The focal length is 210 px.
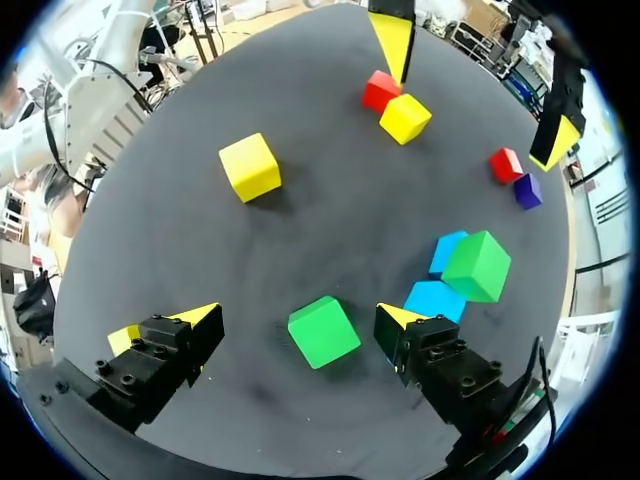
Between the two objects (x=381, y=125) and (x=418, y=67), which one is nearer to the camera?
(x=381, y=125)

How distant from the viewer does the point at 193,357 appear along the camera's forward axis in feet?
0.214

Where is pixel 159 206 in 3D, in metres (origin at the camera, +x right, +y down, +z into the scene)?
(-0.121, -0.022, 0.144)

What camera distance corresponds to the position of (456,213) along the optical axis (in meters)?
0.149

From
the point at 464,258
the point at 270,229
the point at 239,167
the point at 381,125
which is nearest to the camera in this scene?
the point at 464,258

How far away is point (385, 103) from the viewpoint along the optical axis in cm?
15.6

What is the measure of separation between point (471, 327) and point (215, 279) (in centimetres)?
21.1

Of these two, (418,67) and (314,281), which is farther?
(418,67)

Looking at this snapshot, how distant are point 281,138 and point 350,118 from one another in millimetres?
65

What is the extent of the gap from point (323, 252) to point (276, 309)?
0.160ft

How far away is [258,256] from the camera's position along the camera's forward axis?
5.42 inches

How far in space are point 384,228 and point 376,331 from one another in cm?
7.3

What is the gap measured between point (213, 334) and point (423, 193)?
17.5 centimetres

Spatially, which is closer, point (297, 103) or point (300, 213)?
point (300, 213)

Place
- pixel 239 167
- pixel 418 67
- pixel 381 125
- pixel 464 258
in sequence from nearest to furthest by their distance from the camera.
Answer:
pixel 464 258 < pixel 239 167 < pixel 381 125 < pixel 418 67

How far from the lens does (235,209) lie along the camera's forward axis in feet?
0.474

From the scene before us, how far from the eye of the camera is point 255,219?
14.3cm

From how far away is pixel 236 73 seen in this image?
0.181m

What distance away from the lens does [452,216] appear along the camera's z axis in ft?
0.487

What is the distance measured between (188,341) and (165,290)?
0.294 ft

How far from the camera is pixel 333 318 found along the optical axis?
10.2 centimetres

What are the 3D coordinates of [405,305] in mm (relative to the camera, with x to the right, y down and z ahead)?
(69, 51, 129)

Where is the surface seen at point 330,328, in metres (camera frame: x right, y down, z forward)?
(0.013, 0.049, 0.100)
